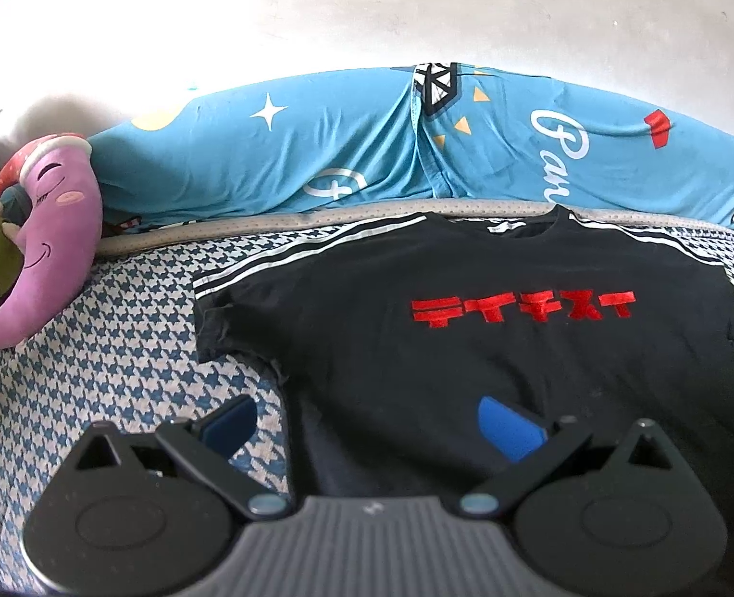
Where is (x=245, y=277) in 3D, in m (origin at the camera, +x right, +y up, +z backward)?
(-0.120, 0.021, -0.339)

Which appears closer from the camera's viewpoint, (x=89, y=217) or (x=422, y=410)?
(x=422, y=410)

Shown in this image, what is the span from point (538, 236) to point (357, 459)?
28.6cm

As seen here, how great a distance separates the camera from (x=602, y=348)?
0.805 feet

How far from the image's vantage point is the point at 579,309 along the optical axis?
276mm

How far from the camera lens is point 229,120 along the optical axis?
1.293ft

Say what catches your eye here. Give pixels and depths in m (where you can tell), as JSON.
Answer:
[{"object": "purple plush toy", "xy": [53, 233]}, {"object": "blue cartoon-print duvet", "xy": [355, 146], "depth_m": 0.400}, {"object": "black T-shirt", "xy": [461, 349], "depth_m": 0.262}, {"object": "bed", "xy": [101, 349], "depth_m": 0.298}]

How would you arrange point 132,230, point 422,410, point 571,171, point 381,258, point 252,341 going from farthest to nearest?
point 132,230 → point 571,171 → point 381,258 → point 252,341 → point 422,410

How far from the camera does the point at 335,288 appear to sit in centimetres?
31.4

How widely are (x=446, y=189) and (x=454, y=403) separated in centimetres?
27.0

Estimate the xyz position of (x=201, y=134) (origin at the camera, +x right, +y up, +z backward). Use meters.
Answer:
(-0.218, 0.217, -0.401)

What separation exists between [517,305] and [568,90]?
12.32 inches

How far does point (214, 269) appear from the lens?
1.161ft

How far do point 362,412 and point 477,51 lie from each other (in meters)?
0.48

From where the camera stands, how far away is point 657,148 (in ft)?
1.14

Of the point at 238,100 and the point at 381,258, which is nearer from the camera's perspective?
the point at 381,258

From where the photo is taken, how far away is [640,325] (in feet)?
0.83

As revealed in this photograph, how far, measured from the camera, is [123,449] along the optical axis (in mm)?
65
